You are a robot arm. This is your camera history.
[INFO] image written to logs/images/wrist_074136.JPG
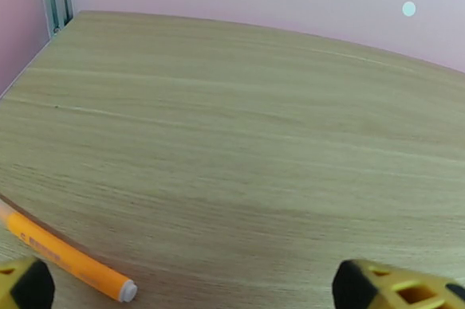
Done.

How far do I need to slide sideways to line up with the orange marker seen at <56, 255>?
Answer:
Left: 8.2cm.
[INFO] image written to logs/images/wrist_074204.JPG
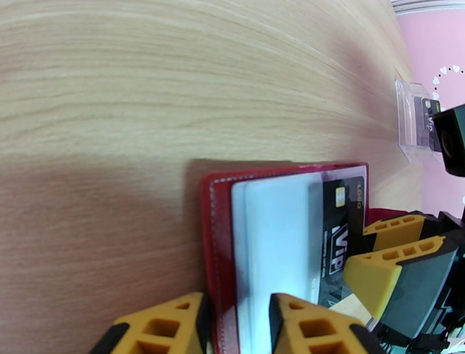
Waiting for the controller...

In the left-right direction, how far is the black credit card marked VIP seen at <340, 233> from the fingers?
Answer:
Right: 6.3cm.
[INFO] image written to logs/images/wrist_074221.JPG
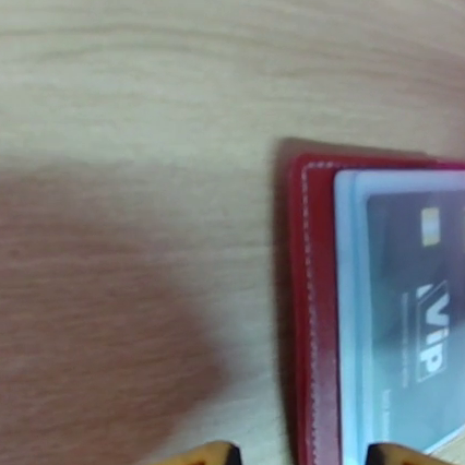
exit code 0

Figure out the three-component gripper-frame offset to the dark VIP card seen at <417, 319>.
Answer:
Right: 3.4cm, then up: 0.2cm, then forward: 4.7cm.
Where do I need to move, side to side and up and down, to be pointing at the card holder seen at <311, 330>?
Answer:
Right: 0.2cm, then up: 1.2cm.
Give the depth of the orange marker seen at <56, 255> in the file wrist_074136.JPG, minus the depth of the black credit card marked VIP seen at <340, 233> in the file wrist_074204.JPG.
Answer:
4.5cm.
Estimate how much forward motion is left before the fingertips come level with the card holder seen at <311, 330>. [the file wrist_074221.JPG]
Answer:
3.1cm.
